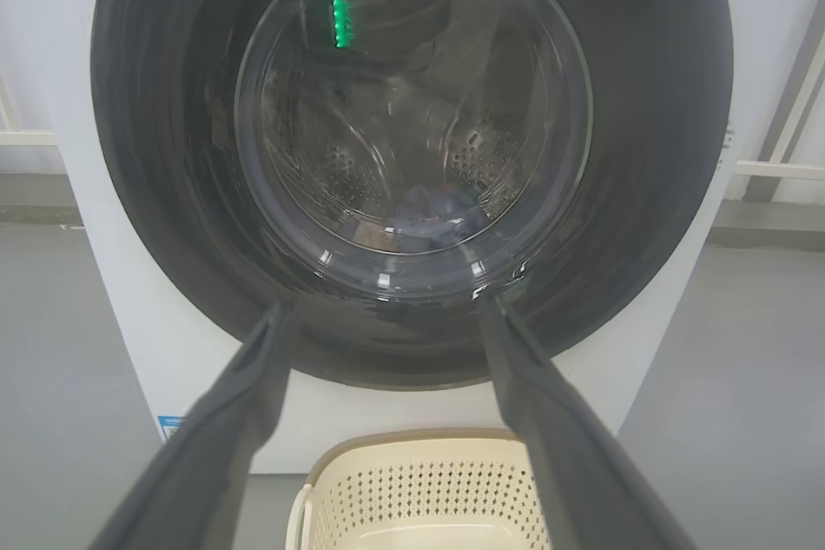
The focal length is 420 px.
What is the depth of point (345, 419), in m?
0.519
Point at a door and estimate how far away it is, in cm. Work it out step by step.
Pixel: (627, 191)
Opposite edges: (105, 160), (718, 160)
Apparent size = 718 - 105 = 613 px
Real size: about 49.3 cm
Depth = focal length * real size / apparent size = 420 * 49.3 / 613 = 33.8 cm
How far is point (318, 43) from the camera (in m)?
0.330
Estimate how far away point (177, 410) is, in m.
0.500
